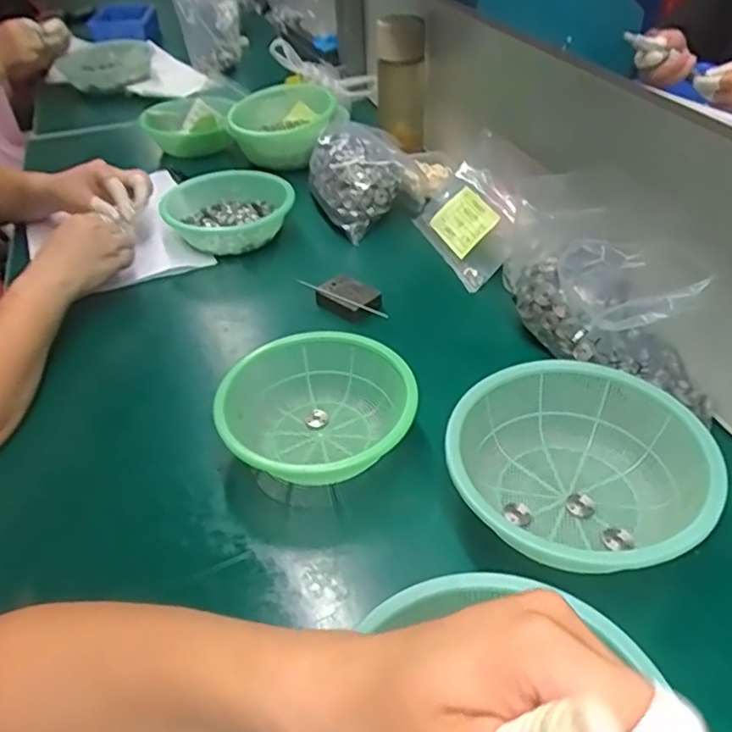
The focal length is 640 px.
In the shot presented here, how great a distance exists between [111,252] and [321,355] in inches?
11.76

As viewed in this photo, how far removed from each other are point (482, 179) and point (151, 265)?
1.366 ft

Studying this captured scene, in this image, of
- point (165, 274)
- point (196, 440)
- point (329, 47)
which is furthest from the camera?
point (329, 47)

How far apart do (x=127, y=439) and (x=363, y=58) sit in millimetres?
987

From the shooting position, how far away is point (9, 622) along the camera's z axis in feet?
1.103

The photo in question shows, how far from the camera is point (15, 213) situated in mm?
859

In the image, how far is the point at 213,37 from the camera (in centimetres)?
139.9

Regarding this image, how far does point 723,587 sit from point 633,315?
7.99 inches

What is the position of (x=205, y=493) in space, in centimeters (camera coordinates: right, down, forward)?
(-13.2, 10.5, 53.1)

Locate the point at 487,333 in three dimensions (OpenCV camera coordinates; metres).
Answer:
(0.133, -0.036, 0.704)

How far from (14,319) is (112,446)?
0.180 metres

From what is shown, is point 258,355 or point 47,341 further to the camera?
point 47,341

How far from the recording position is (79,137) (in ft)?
3.662

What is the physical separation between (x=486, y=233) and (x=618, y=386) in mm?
289

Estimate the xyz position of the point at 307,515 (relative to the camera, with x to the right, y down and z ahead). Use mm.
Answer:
(-48, 124, 532)

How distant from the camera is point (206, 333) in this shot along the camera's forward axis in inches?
27.57

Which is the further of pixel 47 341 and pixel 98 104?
pixel 98 104

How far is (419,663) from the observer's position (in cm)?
20.6

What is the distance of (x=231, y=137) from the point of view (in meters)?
1.024

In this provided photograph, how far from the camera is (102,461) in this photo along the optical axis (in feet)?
1.900

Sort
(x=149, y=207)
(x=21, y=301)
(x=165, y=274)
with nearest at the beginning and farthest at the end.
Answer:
(x=21, y=301) < (x=165, y=274) < (x=149, y=207)

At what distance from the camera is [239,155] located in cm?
105.8
